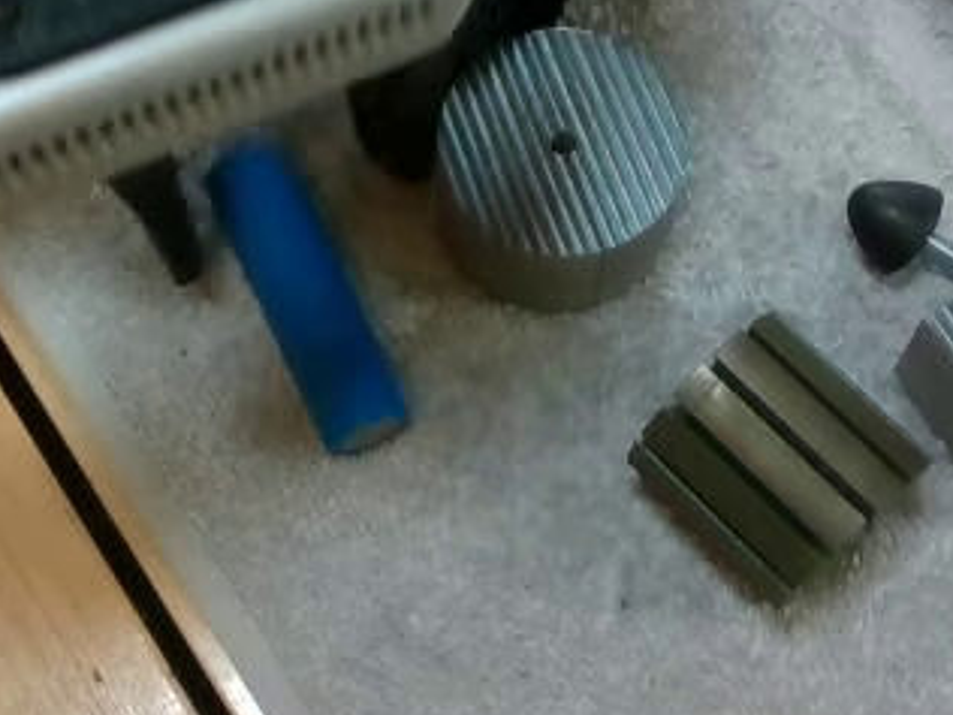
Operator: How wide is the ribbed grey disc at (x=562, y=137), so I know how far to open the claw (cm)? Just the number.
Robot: 4.8
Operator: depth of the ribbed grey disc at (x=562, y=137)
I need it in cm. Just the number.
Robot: 35.6
